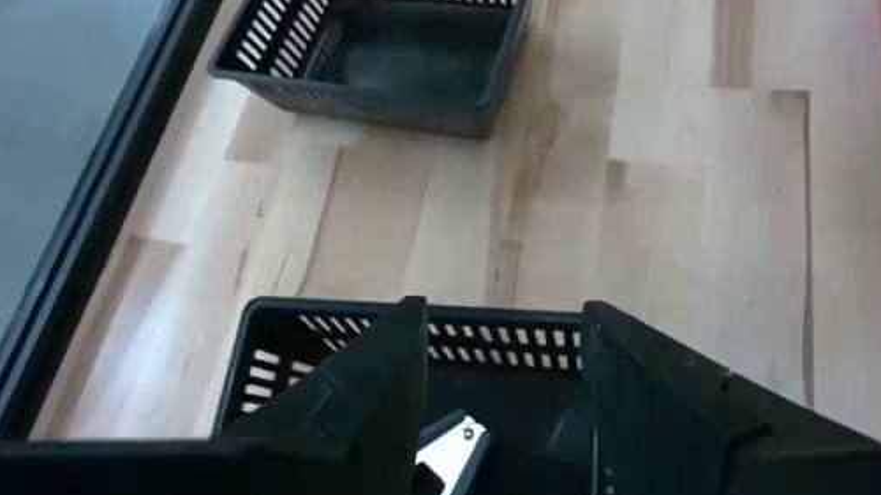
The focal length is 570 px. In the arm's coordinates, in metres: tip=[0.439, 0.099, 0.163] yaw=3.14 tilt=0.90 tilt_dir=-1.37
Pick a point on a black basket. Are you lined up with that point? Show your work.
Black basket: at (281, 369)
Spot straight below the gripper: (565, 442)
Gap right in the picture: about -0.114 m
Gap up in the picture: about 0.030 m
Picture right, in the arm's axes = (cos(yaw), sin(yaw)) = (cos(3.14), sin(3.14)) = (-1.000, 0.002)
Picture up, in the arm's axes = (-sin(yaw), cos(yaw)) = (-0.002, -1.000)
Move = gap right * picture right + gap up * picture up = -0.114 * (-1.000, 0.002) + 0.030 * (-0.002, -1.000) = (0.114, -0.030) m
New position = tip + move = (0.439, 0.099) + (0.114, -0.030) = (0.553, 0.069) m
Distance to move = sqrt(0.114^2 + (-0.030)^2) = 0.118 m
Lined up (within 0.02 m)? 0.118 >= 0.02, so no
